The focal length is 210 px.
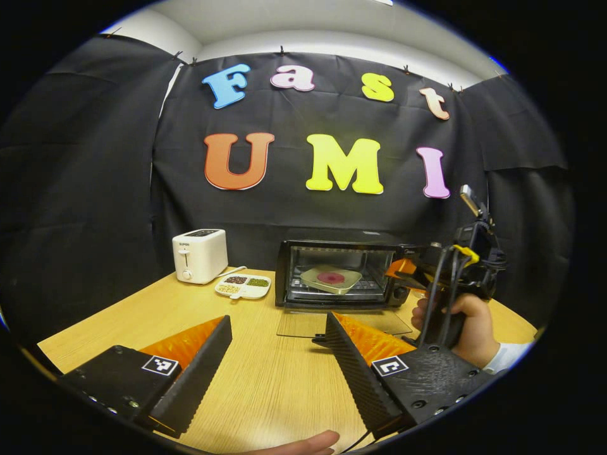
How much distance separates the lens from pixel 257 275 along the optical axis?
0.668m

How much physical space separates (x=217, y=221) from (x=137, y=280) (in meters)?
0.477

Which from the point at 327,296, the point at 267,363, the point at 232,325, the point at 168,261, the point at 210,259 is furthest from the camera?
the point at 168,261

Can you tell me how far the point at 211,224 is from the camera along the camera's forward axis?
776mm

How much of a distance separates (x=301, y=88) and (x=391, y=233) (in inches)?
35.12

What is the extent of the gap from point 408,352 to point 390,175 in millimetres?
864

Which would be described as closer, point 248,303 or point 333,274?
point 248,303

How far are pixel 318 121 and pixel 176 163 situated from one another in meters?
0.666

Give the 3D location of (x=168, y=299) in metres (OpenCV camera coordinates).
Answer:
(-0.346, 0.213, 0.408)

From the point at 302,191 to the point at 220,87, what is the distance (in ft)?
2.506

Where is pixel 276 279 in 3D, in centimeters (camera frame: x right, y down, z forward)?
(-5.9, 13.1, 43.7)

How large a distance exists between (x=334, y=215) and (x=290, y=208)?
178 mm

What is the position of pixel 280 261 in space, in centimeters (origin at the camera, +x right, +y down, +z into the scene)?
(-5.0, 8.4, 43.3)

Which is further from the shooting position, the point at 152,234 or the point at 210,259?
the point at 152,234

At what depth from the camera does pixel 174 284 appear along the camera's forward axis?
1.616 feet

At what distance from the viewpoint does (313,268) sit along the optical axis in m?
0.580

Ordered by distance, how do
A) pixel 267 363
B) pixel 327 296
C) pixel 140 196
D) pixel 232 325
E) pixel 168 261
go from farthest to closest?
pixel 168 261, pixel 140 196, pixel 327 296, pixel 232 325, pixel 267 363

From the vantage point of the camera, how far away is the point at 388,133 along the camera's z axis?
2.605 ft

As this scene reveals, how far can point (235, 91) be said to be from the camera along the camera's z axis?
74.1 centimetres

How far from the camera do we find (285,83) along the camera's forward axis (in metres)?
0.769

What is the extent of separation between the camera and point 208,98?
0.706 meters

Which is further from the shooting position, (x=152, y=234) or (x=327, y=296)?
(x=152, y=234)

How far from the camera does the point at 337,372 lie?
0.242 m
